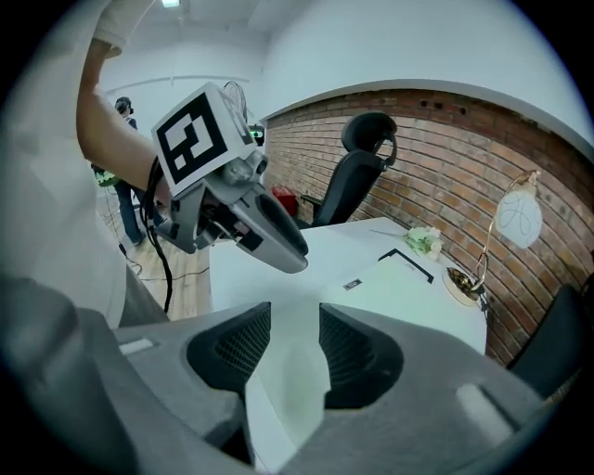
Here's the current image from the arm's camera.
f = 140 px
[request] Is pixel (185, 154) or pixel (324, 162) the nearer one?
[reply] pixel (185, 154)
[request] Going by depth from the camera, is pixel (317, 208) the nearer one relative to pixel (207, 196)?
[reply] nope
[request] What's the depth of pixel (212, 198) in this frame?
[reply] 10.0 centimetres
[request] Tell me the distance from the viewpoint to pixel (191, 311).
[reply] 78.4 centimetres
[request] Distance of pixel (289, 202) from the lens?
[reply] 146.7 centimetres
